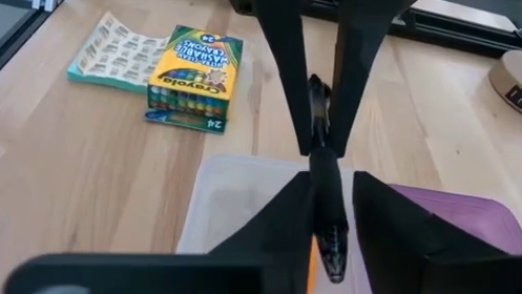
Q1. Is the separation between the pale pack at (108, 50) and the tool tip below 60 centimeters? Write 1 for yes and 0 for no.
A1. 1

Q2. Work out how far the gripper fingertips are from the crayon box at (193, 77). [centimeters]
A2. 23.9 centimeters

